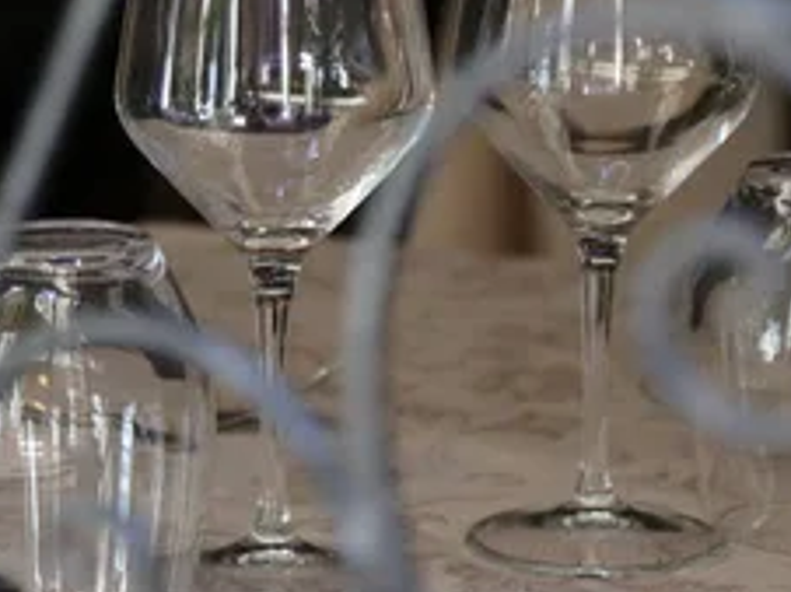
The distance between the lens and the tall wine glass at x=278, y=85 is 138cm.
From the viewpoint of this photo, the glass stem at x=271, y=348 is 139cm away.
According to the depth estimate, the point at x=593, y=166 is 143cm from the camera.
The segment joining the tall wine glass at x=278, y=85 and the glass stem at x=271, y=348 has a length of 7cm.
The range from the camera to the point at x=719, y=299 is 146cm.
